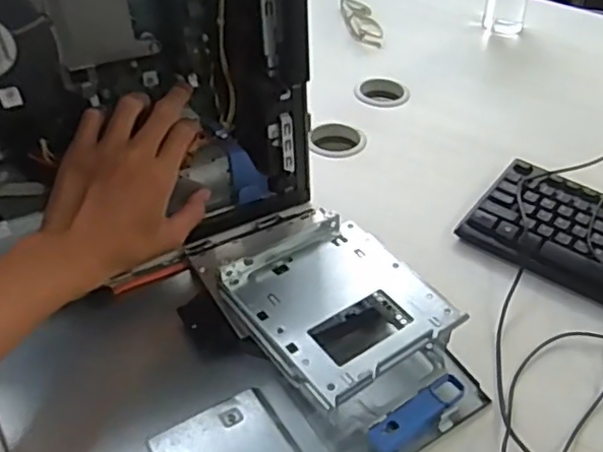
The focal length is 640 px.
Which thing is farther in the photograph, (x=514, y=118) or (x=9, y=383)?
(x=514, y=118)

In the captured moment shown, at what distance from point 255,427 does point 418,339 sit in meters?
0.13

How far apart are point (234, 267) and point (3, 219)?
0.558 ft

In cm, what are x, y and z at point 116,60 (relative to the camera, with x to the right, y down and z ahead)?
(-13.8, -12.9, 55.9)

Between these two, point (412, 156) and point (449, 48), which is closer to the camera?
point (412, 156)

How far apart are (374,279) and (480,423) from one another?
138 millimetres

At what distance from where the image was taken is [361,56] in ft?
2.88

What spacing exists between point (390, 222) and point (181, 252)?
195mm

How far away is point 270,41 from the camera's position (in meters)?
0.56

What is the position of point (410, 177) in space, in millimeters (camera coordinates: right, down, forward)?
(121, -53, 695)

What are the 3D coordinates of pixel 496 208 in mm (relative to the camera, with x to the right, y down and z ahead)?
(192, -18, 605)

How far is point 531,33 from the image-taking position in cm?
95.1

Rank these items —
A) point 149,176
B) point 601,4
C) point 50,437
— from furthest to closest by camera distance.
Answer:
1. point 601,4
2. point 149,176
3. point 50,437

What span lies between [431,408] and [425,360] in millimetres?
44

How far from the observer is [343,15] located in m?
0.95

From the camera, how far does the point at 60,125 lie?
1.908 ft

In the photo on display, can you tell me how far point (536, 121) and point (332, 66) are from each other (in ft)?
0.91

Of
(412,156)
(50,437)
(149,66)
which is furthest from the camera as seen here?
(412,156)

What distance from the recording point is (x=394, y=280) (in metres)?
0.51

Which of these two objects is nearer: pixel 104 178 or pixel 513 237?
pixel 104 178

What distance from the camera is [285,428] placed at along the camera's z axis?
45.3 cm

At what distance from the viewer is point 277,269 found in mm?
523

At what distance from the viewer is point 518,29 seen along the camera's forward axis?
37.13 inches
